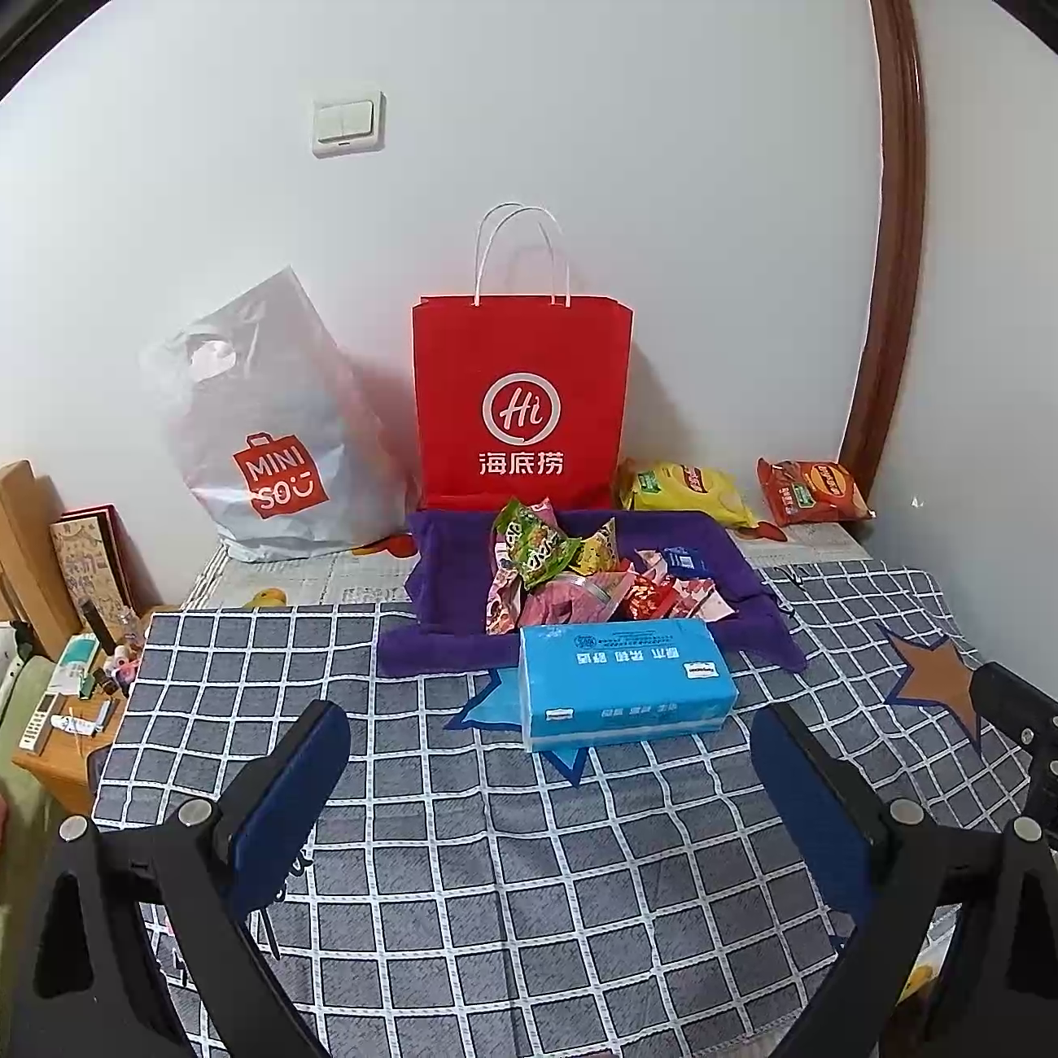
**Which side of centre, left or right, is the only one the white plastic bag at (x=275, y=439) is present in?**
Left.

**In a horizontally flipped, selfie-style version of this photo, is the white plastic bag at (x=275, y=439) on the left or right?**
Right.

